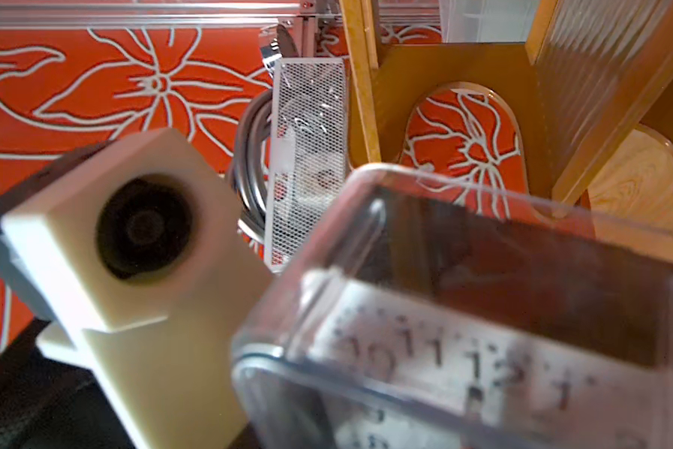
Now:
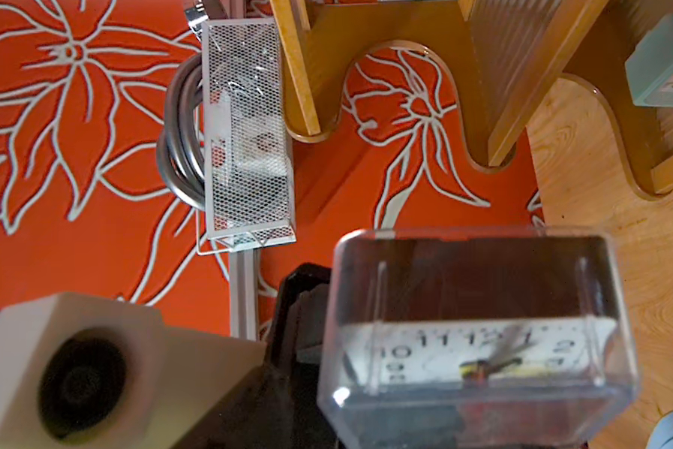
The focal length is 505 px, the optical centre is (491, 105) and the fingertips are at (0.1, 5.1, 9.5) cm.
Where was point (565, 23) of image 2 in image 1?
[650, 65]
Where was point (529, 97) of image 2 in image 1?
[604, 142]
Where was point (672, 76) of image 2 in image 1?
out of view
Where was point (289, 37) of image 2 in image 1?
[361, 71]
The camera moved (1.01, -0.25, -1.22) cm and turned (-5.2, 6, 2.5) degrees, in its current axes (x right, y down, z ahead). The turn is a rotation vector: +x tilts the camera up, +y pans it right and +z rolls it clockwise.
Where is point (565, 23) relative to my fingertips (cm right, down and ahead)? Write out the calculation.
Match in image 1: (650, 65)
Lens distortion: small
With the camera's turn undone = (650, 65) rotated by (5.2, -6, -2.5) degrees = (592, 14)
Parallax in x = 592 - 565 = 27 px
Pixels from centre = 592 - 491 = 101 px
Depth = (focal length · move right - pixels from centre · move ahead) / parallax = (505 · 1.01 - 101 · (-1.22)) / 27 = (510.05 - (-123.22)) / 27 = 633.27 / 27 = 23.5 cm
Right of the camera ≈ 3.4 cm
Down from the camera ≈ -3.5 cm
From the fingertips = (right, down, depth) - fingertips = (3.4, -3.5, 23.5) - (0.1, 5.1, 9.5) = (3.3, -8.6, 14.0) cm
Would closing now pinch that exact spot? no
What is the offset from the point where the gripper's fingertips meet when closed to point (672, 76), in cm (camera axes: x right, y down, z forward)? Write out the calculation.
Match in image 1: out of view, so can't triangulate
Depth by eye ≈ 30.5 cm
Right of the camera ≈ 10.9 cm
Down from the camera ≈ -1.6 cm
From the fingertips = (right, down, depth) - fingertips = (10.9, -1.6, 30.5) - (0.1, 5.1, 9.5) = (10.8, -6.7, 21.0) cm
Would closing now pinch that exact spot? no
